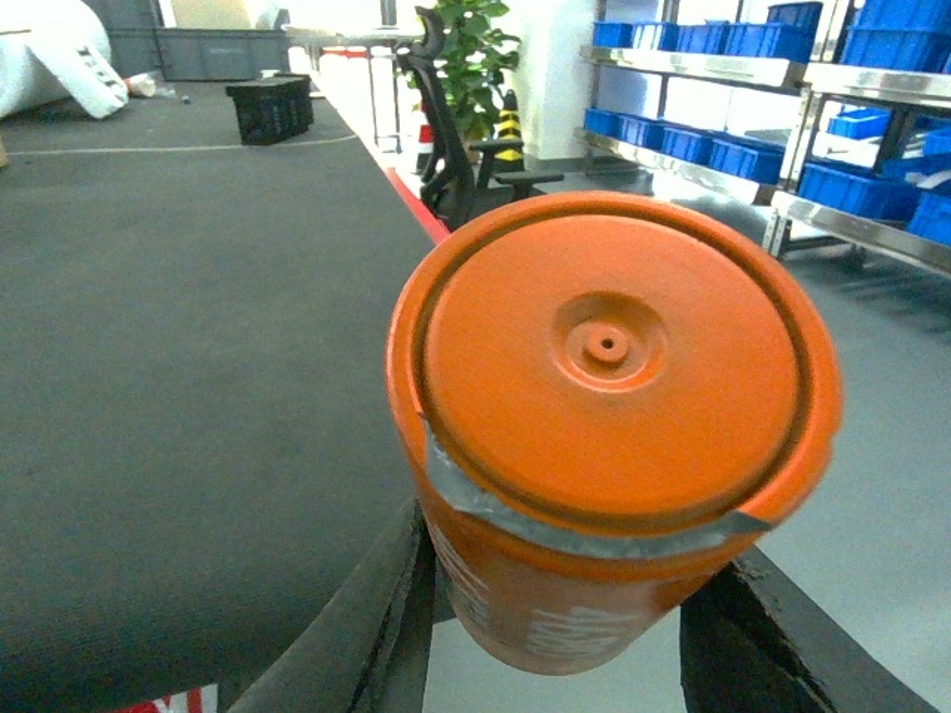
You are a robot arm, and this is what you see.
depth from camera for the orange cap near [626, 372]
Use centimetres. Its depth is about 6.4 centimetres.
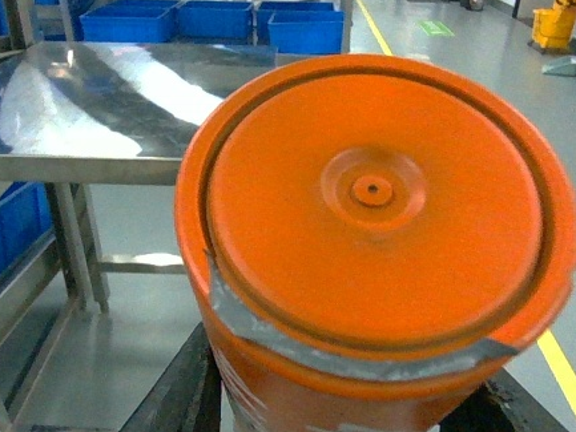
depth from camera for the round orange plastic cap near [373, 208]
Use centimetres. Its depth is about 6.5 centimetres.
